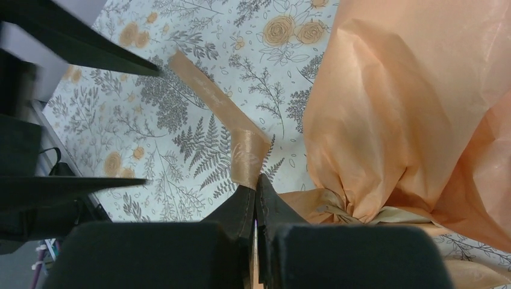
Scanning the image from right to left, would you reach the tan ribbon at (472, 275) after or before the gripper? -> before
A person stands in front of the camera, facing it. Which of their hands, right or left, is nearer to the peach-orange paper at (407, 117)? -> left
